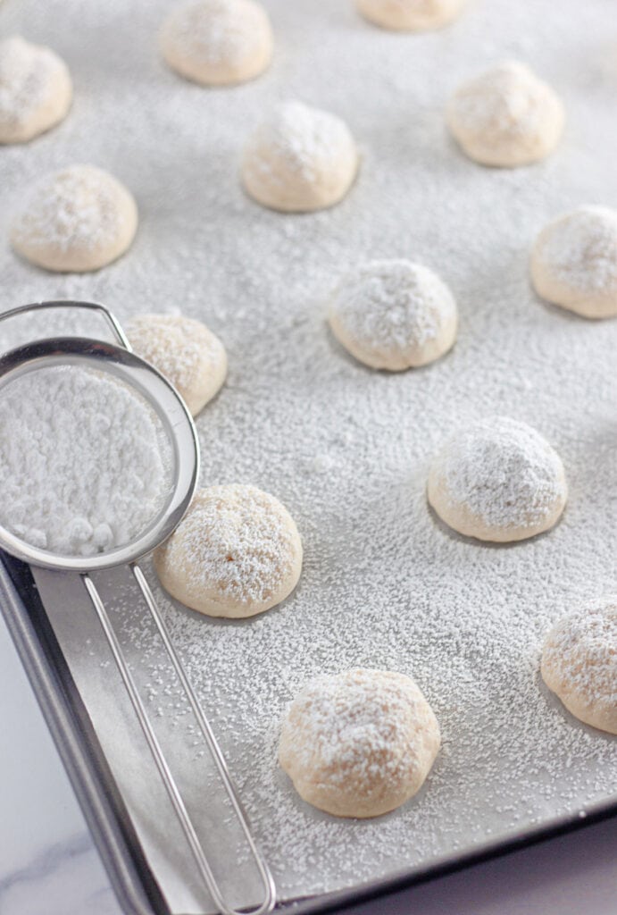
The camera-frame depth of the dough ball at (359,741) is 0.351 meters.
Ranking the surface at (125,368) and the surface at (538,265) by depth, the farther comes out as the surface at (538,265).
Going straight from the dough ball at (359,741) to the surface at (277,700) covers 0.030 meters.
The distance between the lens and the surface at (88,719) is 0.363 meters.
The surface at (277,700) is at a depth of 0.373 meters.
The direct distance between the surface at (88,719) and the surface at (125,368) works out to 0.092 meters.
